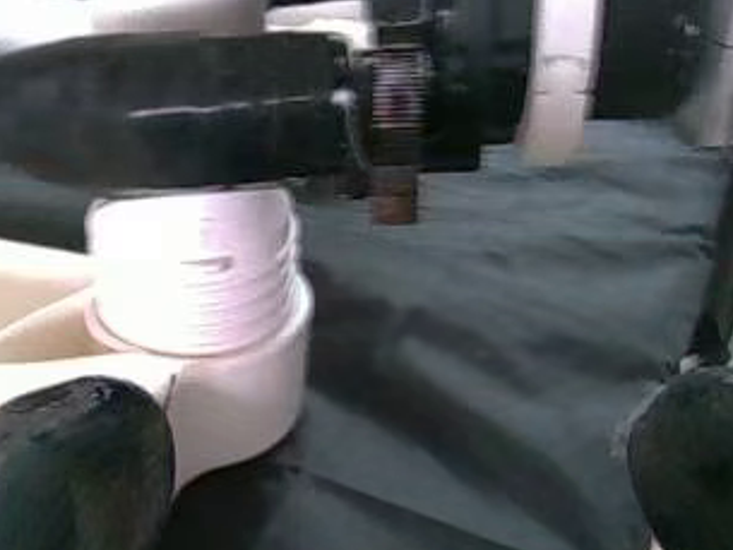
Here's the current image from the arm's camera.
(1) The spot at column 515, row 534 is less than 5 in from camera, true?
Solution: Nope
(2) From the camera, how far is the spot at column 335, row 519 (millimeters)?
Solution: 266 mm
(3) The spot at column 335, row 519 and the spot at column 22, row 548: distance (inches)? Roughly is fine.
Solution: 8 in
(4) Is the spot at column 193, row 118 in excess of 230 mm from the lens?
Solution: Nope
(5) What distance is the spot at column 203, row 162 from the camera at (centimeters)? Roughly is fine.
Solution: 19 cm
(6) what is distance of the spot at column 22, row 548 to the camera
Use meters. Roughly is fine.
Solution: 0.07 m
